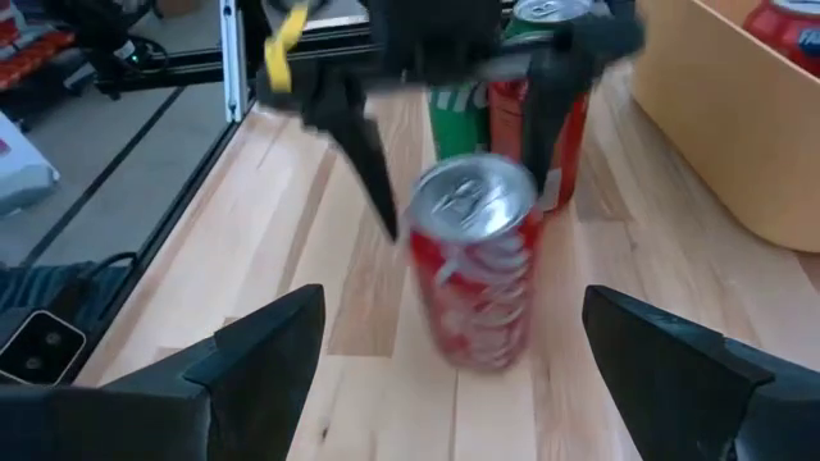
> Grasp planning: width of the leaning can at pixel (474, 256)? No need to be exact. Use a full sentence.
The span of the leaning can at pixel (474, 256) from edge to edge is 0.06 m.
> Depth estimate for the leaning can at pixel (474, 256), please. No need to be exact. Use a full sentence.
The depth of the leaning can at pixel (474, 256) is 0.18 m.
